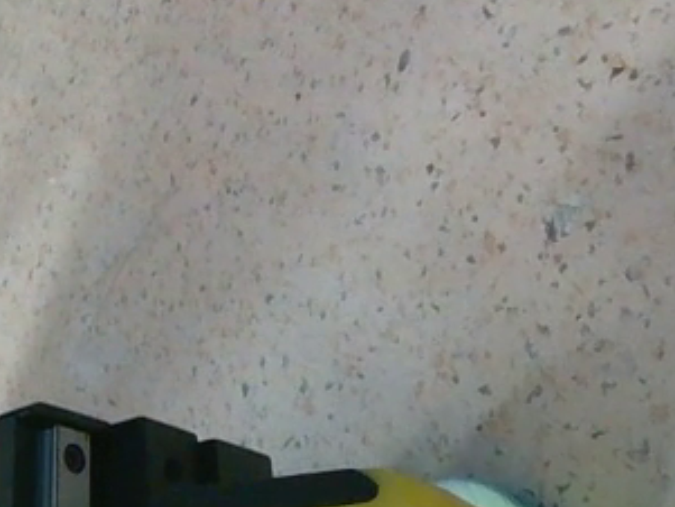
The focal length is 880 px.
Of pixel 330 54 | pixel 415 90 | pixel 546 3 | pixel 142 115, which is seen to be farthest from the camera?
pixel 142 115

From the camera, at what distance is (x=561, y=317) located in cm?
18.0

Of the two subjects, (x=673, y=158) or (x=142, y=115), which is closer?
(x=673, y=158)

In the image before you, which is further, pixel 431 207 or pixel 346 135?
pixel 346 135

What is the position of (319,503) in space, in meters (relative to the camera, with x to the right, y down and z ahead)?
(-0.003, 0.043, 0.148)

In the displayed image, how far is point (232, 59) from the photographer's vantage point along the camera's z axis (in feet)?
0.918

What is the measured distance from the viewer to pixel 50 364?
360mm

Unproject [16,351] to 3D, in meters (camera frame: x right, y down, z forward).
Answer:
(-0.136, 0.042, 0.385)

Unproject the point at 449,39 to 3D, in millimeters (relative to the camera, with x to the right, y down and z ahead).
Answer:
(27, -50, 211)

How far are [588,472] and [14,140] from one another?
31.6 centimetres

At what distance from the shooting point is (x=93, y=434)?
185 mm

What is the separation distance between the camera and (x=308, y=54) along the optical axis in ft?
0.827

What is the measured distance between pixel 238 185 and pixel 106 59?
0.343 feet

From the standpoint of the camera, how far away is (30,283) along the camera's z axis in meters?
0.380

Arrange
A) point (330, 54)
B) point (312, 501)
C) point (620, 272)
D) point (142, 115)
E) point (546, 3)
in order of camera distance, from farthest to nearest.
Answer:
point (142, 115), point (330, 54), point (546, 3), point (620, 272), point (312, 501)

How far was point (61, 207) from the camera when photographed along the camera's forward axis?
14.29 inches

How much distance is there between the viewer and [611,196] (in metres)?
0.174

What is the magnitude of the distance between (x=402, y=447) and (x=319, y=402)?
3.3cm

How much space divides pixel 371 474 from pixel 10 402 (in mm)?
280

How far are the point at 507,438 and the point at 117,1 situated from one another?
23.4cm

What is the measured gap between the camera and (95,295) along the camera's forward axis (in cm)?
33.6

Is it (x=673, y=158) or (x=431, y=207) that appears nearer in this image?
(x=673, y=158)

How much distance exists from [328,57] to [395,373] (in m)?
0.089
